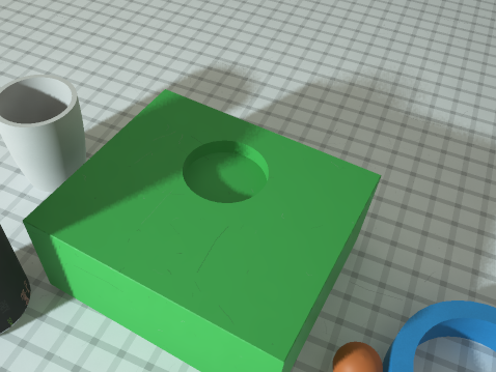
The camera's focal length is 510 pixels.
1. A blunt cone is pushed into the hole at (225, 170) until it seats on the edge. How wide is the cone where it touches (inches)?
2
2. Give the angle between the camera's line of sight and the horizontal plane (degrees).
48
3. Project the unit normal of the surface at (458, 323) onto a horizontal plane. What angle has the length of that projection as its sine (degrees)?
90
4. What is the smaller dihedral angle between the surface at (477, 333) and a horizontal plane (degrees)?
90
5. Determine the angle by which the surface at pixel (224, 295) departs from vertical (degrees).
90
